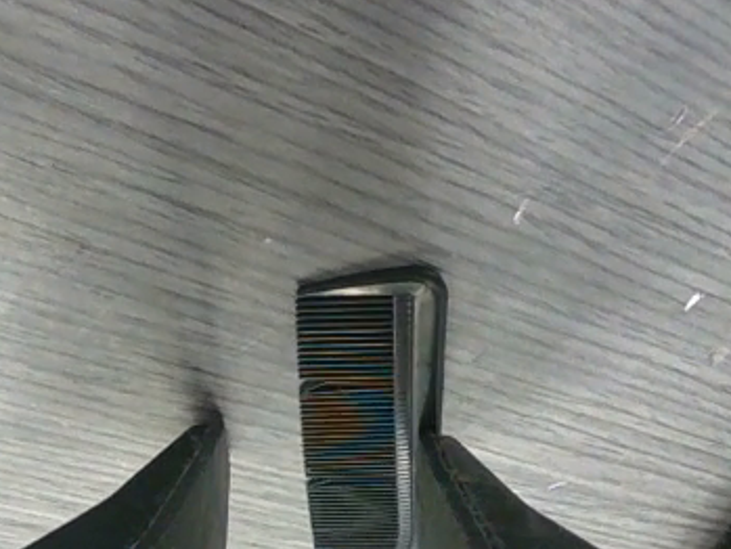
Is the point at 164,300 nearer to the camera than the point at 533,411, or the other way round?
A: the point at 533,411
B: the point at 164,300
B
Need to know the nearer one: the point at 308,38 or the point at 342,451.
A: the point at 308,38
B: the point at 342,451
A
how far away is the point at 434,399 from the camera in this shot
A: 25 centimetres
B: 14 centimetres
C: 43 centimetres
B
If you stretched a string from the point at 681,514 straight to the point at 690,179, how long would it be?
A: 17 centimetres
B: 9 centimetres
B
